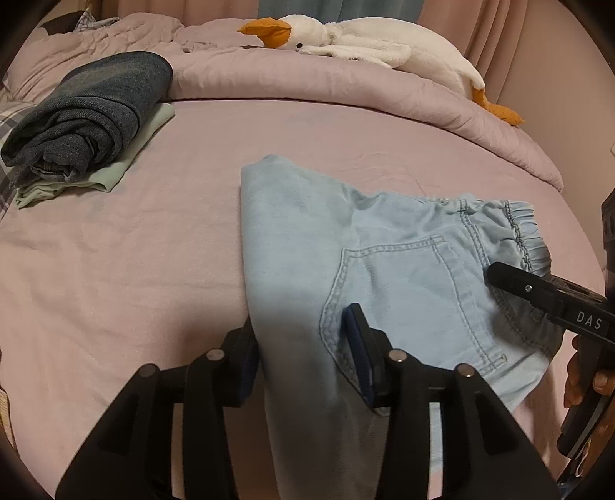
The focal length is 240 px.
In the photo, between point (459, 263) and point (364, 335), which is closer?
point (364, 335)

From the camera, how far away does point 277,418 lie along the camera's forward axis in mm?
83

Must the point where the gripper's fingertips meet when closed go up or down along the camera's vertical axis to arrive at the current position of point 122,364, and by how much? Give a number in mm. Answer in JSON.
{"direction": "down", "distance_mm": 31}

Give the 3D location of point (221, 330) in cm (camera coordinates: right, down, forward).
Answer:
(-5.0, 4.4, 12.4)

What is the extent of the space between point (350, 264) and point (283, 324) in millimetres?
55

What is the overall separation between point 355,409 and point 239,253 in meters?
0.119

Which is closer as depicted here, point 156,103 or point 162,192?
point 162,192

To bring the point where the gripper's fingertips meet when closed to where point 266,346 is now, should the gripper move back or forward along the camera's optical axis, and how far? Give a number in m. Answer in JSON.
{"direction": "back", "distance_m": 0.034}

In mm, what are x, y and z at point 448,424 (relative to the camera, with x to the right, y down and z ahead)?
(45, 56, 52)

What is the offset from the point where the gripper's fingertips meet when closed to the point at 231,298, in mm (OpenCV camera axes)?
(-47, -7, 7)

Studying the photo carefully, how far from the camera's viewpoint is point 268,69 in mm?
283

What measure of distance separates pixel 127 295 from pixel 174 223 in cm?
6.6

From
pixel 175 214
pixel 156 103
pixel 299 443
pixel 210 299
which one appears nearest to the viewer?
pixel 299 443

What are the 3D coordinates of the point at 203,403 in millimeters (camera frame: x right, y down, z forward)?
(-30, 43, 53)

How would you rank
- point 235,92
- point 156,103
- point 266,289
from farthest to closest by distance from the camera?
point 235,92, point 156,103, point 266,289

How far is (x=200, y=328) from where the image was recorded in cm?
12.2

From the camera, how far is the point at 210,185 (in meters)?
0.189

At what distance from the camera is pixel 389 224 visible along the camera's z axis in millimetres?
165

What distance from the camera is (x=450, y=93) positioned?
1.263 feet

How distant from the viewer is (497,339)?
0.406ft

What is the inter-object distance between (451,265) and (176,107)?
0.409 m

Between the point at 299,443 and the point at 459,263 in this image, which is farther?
the point at 459,263

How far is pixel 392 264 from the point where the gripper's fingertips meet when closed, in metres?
0.062

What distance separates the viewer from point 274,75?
28.9 centimetres

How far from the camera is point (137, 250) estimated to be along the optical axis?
0.461 ft

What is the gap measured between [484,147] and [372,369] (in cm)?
58.5

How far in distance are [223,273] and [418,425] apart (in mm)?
135
